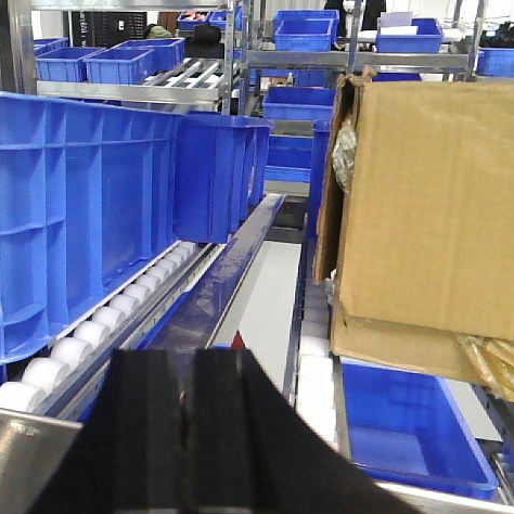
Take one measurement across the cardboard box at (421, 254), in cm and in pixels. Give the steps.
Actual size: about 21.5 cm
Edge pixels: (421, 81), (421, 371)
Apparent size = 371 - 81 = 290 px
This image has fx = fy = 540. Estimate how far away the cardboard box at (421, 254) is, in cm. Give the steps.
Distance from the camera = focal length * actual size / apparent size = 540 * 21.5 / 290 = 40.0 cm
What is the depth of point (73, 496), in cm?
7.1
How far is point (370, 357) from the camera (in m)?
0.424
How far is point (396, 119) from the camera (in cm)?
38.7
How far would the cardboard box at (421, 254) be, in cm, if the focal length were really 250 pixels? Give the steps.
Distance from the camera = focal length * actual size / apparent size = 250 * 21.5 / 290 = 18.5 cm
